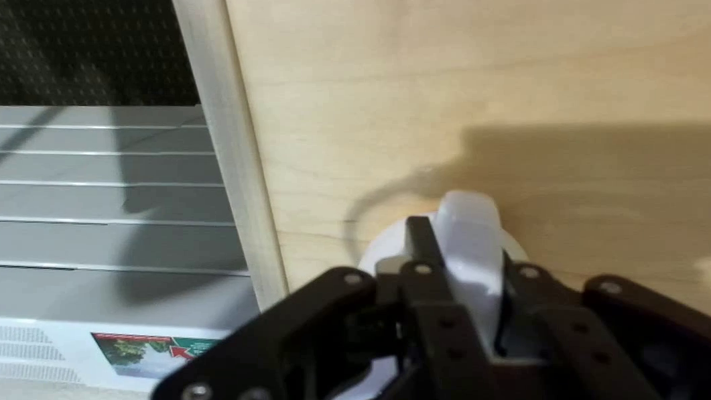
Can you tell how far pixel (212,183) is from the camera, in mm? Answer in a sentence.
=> The camera is 698 millimetres from pixel (212,183).
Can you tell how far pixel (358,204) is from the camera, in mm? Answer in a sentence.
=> The camera is 240 millimetres from pixel (358,204).
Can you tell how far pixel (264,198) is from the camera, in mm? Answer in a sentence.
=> The camera is 243 millimetres from pixel (264,198).
